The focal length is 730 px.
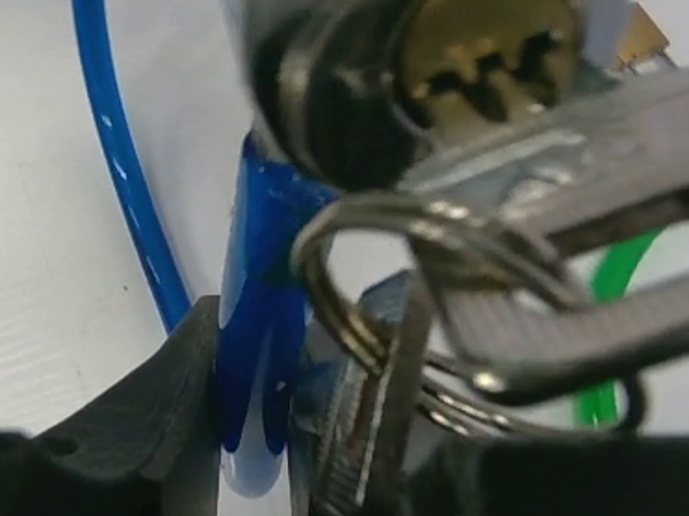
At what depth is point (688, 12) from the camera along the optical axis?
0.375 meters

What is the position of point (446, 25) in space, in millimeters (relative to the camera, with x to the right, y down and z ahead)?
(10, -23, 71)

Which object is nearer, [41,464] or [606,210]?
[41,464]

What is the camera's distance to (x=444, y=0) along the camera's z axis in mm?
70

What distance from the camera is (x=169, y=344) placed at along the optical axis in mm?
112

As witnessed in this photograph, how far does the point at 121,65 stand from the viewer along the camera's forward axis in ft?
0.977

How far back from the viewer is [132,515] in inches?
1.85

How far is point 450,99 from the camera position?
0.074m

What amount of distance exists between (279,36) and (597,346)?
0.129 feet

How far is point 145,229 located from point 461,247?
0.719ft

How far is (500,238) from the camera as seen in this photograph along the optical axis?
6.1 centimetres

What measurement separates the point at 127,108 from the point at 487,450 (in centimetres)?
28.2

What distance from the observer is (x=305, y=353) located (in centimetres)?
11.2

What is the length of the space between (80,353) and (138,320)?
0.076 ft

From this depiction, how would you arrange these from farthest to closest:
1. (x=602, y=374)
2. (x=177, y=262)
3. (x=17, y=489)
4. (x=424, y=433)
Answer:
(x=177, y=262) > (x=424, y=433) > (x=602, y=374) > (x=17, y=489)

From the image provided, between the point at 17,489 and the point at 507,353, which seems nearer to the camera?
the point at 17,489

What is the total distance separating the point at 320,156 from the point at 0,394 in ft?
0.678

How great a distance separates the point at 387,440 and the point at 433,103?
0.035 metres

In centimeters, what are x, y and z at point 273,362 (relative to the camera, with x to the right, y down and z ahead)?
(-1.1, 1.6, 10.9)

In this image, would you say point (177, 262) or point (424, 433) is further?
point (177, 262)

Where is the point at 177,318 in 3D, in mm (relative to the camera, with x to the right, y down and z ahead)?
(-60, 21, 255)

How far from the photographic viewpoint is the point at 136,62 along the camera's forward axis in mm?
300

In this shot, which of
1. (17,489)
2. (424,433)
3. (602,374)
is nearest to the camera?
(17,489)
